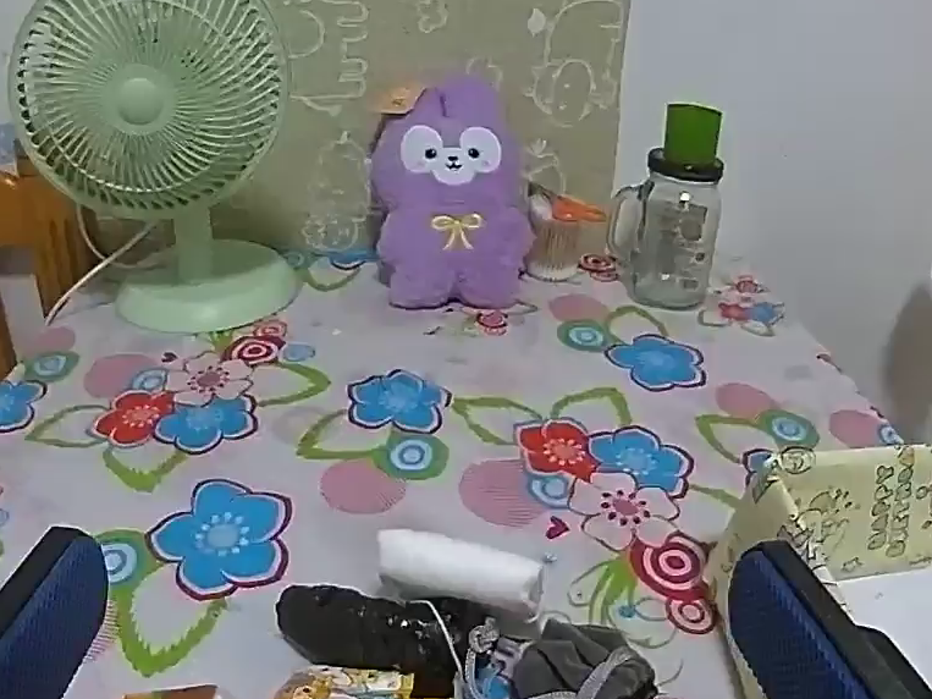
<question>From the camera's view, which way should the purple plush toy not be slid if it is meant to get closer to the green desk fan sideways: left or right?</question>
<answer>right</answer>
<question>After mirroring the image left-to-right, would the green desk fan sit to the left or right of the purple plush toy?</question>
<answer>right</answer>
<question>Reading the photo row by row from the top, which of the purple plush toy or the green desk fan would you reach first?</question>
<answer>the green desk fan</answer>
